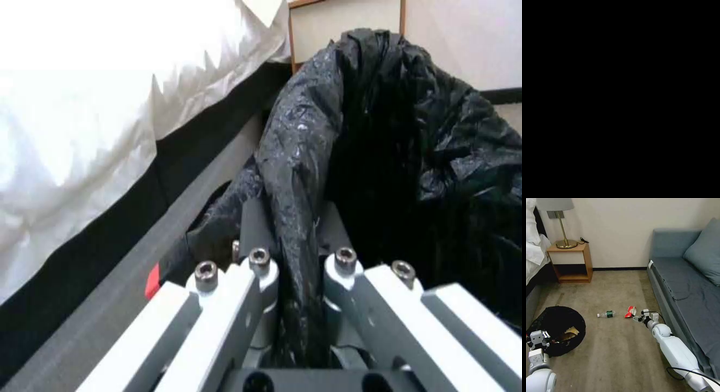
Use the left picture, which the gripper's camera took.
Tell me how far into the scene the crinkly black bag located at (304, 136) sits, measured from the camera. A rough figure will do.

Approx. 11 cm.

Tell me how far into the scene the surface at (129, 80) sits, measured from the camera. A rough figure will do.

Approx. 42 cm.

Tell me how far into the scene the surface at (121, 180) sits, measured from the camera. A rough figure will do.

Approx. 42 cm.

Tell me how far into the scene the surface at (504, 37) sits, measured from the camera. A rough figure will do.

Approx. 101 cm.

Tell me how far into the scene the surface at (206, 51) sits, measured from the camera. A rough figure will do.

Approx. 60 cm.

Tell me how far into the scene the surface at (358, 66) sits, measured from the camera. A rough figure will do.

Approx. 15 cm.

